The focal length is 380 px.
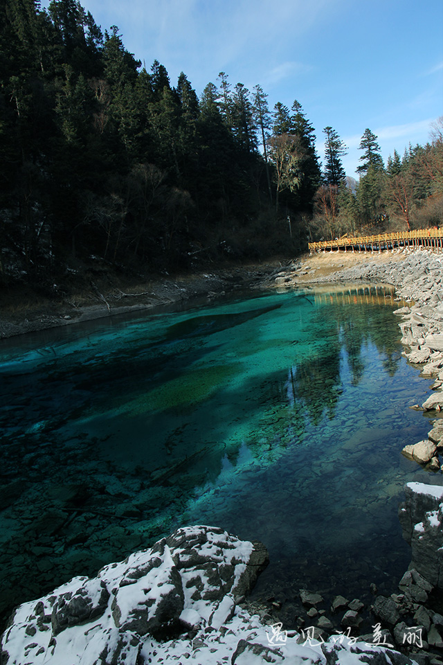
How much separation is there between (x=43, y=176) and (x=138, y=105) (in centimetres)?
1739

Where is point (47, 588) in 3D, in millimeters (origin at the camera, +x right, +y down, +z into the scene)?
(-2257, 3316, 4895)

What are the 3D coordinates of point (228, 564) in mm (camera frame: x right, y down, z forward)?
(85, 2707, 4414)

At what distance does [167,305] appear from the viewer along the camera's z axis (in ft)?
110

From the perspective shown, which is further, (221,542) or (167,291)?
(167,291)

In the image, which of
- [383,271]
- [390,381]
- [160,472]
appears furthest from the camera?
[383,271]

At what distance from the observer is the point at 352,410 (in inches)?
341

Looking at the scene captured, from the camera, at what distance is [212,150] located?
5534 centimetres

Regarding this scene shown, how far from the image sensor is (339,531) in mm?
5047

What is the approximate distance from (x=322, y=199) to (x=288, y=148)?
9.32m

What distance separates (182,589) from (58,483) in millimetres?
4642

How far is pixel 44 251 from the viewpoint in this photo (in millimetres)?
31312

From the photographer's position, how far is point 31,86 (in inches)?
1384

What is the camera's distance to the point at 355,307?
21875 millimetres

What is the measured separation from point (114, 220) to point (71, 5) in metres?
49.1

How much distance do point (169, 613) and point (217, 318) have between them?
2089cm

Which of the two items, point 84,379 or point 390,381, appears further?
point 84,379

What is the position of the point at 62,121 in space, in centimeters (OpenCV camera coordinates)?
(-1410, -1870, 3350)

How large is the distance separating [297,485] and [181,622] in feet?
10.0

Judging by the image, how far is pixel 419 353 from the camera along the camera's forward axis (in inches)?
429

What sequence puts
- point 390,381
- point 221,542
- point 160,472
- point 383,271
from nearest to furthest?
point 221,542
point 160,472
point 390,381
point 383,271

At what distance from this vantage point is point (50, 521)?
634 centimetres
